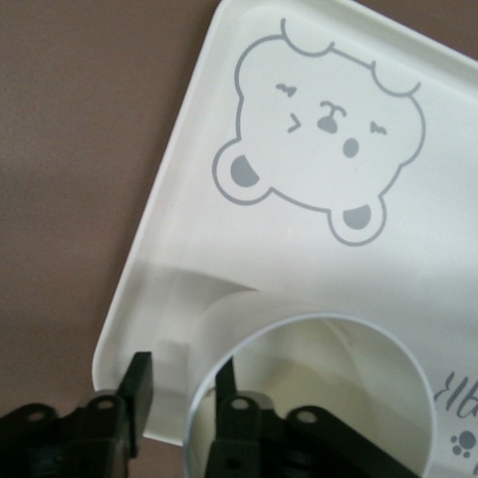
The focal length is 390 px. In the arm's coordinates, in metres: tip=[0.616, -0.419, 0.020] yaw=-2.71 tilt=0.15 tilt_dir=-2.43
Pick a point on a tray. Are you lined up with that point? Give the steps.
Tray: pixel (339, 174)
Spot straight below the gripper: (182, 389)
Error right in the image ≈ 0.082 m
Error up in the image ≈ 0.094 m
Image right, in the arm's axes = (cos(yaw), sin(yaw)) = (cos(-2.71), sin(-2.71)) = (-0.908, -0.418)
Image up, in the arm's axes = (-sin(yaw), cos(yaw)) = (0.418, -0.908)
Move = error right × image right + error up × image up = 0.082 × (-0.908, -0.418) + 0.094 × (0.418, -0.908) = (-0.035, -0.120) m
New position = tip + move = (0.616, -0.419) + (-0.035, -0.120) = (0.581, -0.539) m
Distance to move = √((-0.035)² + (-0.120)²) = 0.125 m
Lined up (within 0.02 m)? 0.125 ≥ 0.02, so no
